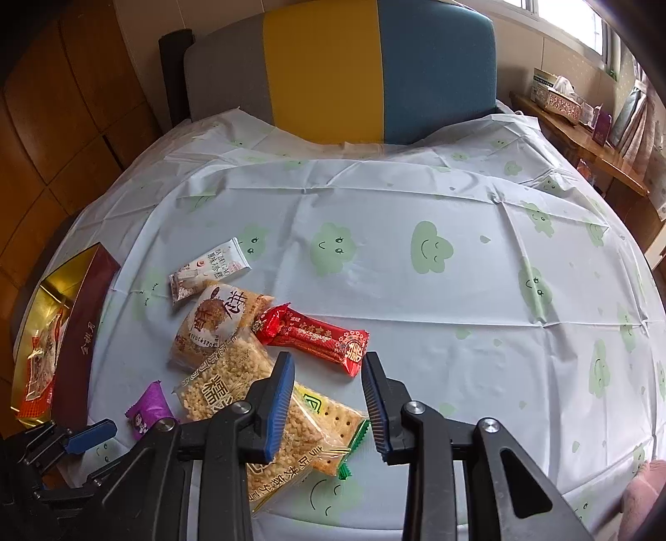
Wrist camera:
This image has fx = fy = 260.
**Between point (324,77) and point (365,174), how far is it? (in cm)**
Close to 58.6 centimeters.

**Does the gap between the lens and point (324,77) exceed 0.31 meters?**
Yes.

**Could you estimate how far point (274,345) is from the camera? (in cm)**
It's about 19.8 centimeters away.

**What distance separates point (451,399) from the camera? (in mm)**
It's about 163 millimeters away.

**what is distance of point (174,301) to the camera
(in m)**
0.220 meters from the camera.

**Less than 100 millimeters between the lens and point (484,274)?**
No.

